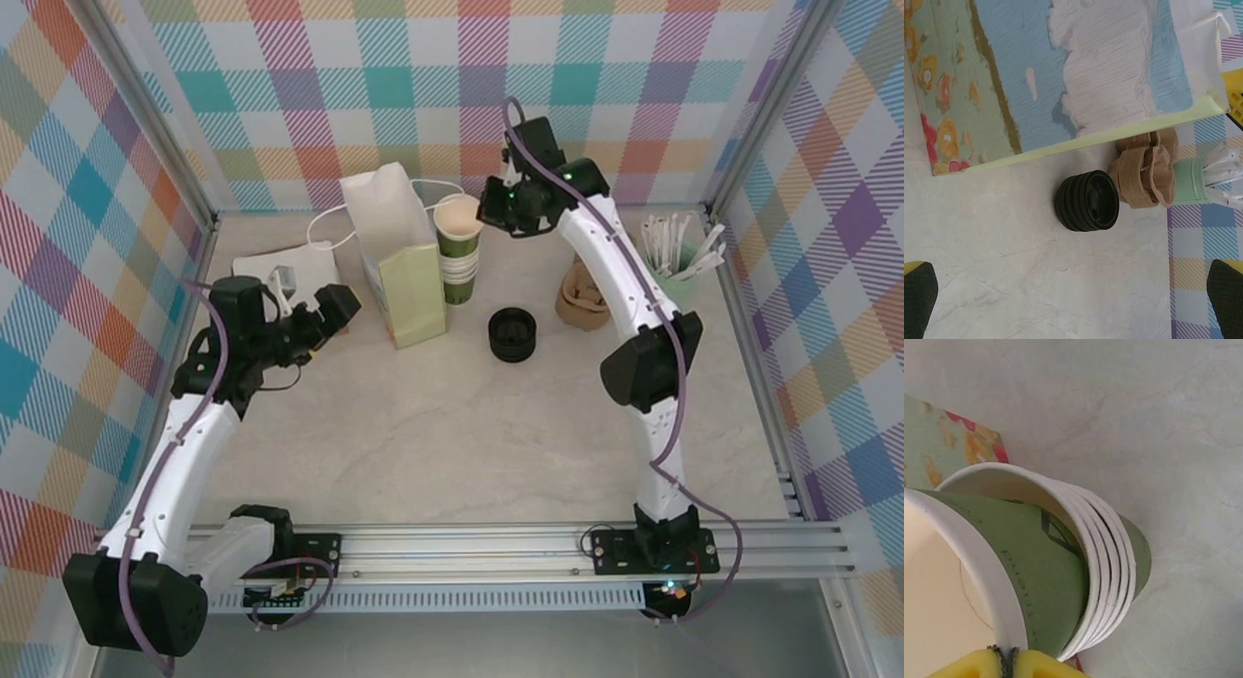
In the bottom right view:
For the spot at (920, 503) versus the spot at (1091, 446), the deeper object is the spot at (1091, 446).
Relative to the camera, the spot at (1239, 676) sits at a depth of 309 mm.
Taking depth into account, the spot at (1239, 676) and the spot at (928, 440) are 248 mm apart.
